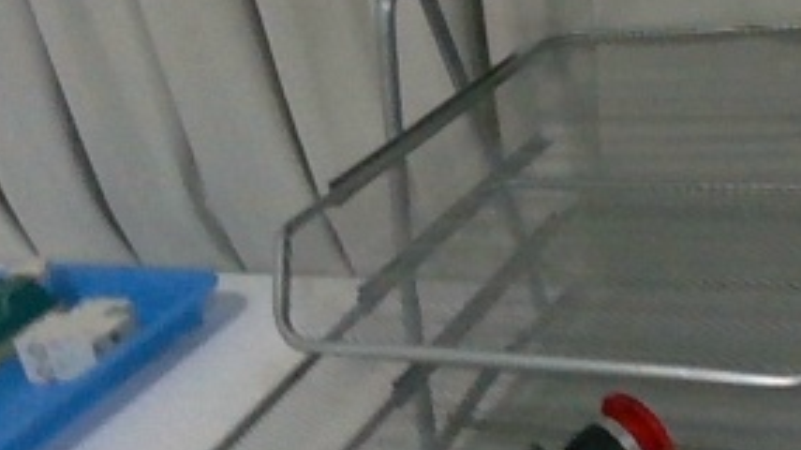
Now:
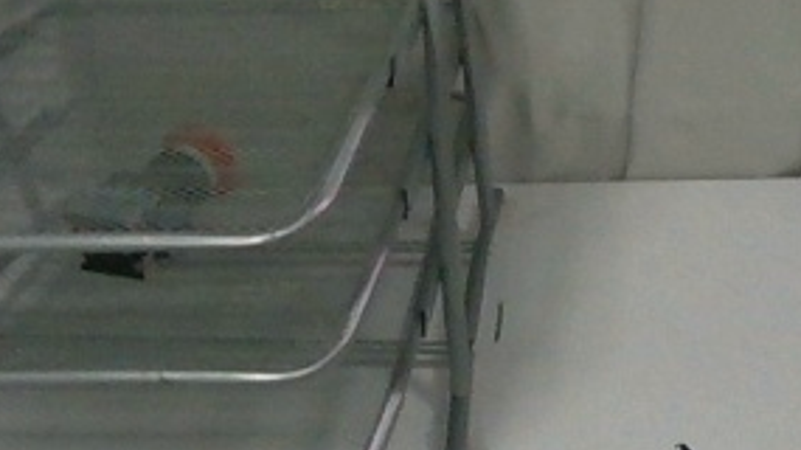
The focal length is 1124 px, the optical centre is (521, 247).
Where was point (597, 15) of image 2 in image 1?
out of view
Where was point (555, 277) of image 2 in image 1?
out of view
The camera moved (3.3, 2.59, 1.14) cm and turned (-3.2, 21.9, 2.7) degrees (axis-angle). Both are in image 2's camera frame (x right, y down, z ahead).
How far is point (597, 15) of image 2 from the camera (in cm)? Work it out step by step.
Match in image 1: out of view, so can't triangulate
Depth by eye ≈ 67.2 cm
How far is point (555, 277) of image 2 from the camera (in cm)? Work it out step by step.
Match in image 1: out of view, so can't triangulate
Depth by eye ≈ 62.8 cm
